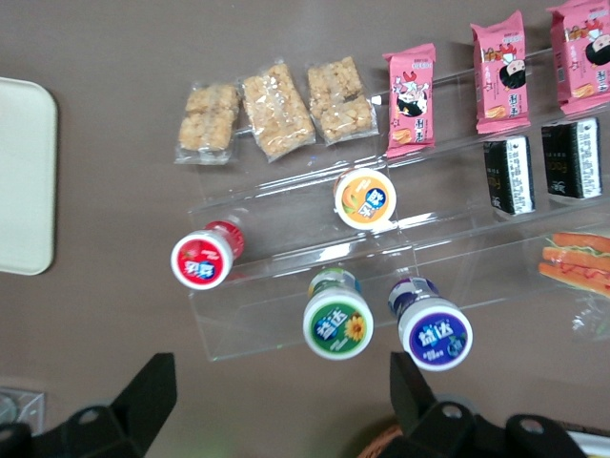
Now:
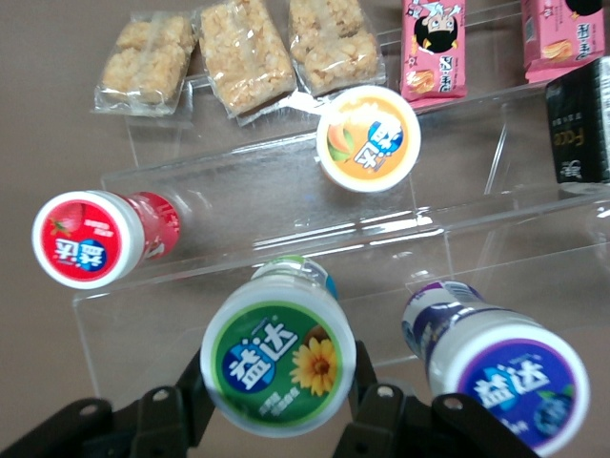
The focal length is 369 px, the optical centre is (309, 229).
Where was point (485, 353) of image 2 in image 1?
[423, 319]
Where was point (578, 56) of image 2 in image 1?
[510, 116]
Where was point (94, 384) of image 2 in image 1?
[176, 346]
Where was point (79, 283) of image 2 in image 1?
[200, 286]
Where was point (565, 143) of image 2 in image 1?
[492, 185]
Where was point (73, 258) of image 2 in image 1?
[196, 272]
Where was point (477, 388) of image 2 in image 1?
[419, 336]
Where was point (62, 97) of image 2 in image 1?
[142, 143]
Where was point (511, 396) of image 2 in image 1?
[435, 339]
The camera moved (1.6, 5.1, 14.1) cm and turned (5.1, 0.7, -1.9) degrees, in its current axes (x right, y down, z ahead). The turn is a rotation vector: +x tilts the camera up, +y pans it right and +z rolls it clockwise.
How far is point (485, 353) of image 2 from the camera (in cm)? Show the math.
In image 1: (423, 319)
Lens distortion: small
With the camera's turn undone = (423, 319) rotated by (-5.1, -0.7, 1.9) degrees = (417, 358)
Disparity in x = 417 − 485 = -68 px
Pixels from centre = 417 − 309 = 108 px
Depth = (focal length × move right − pixels from centre × move ahead) / disparity = (369 × 1.6 − 108 × 14.1) / (-68) = (590.4 − 1522.8) / (-68) = -932.4 / (-68) = 13.7 cm
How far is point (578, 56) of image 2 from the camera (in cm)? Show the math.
In image 1: (510, 116)
Lens distortion: small
With the camera's turn undone = (510, 116) rotated by (-5.1, -0.7, 1.9) degrees = (503, 158)
Disparity in y = 158 − 56 = 102 px
Pixels from centre = 158 − 229 = -71 px
Depth = (focal length × move down − pixels from centre × move ahead) / disparity = (369 × 5.1 − (-71) × 14.1) / 102 = (1881.9 − (-1001.1)) / 102 = 2883 / 102 = 28.3 cm
